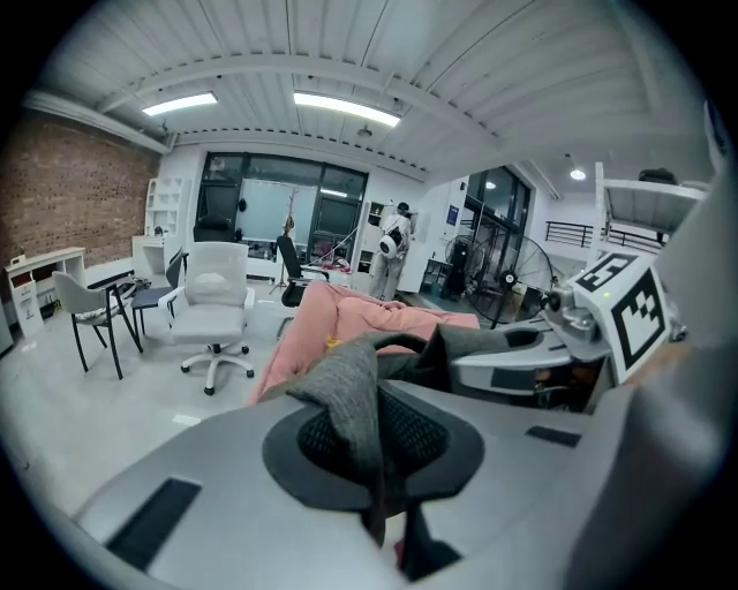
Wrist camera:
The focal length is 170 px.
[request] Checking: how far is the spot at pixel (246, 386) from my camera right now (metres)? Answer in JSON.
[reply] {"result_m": 1.0}
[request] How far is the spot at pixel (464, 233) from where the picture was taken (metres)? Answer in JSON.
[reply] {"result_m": 4.5}
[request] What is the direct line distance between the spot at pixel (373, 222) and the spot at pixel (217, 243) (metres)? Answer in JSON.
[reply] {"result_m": 2.6}
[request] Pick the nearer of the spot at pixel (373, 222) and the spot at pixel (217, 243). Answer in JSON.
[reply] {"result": "spot at pixel (217, 243)"}
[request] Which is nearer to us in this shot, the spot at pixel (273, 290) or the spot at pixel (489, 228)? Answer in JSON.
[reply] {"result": "spot at pixel (273, 290)"}
